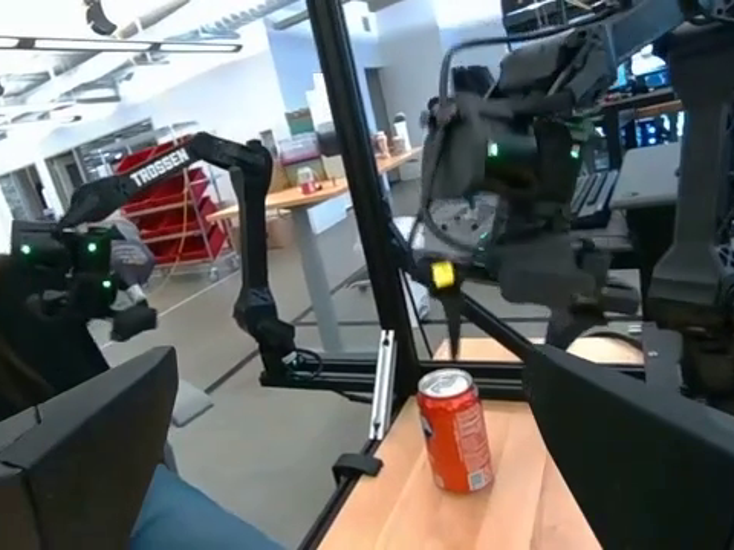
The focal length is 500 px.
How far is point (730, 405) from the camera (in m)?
0.527
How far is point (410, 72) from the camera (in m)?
4.639
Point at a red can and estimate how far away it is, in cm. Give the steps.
Position in the image: (451, 407)
Endpoints: (443, 370), (467, 492)
Apparent size = sqrt((467 - 443)^2 + (492 - 370)^2) = 124 px
Real size: about 12.8 cm
Depth = focal length * real size / apparent size = 500 * 12.8 / 124 = 51.6 cm
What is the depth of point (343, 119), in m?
0.633
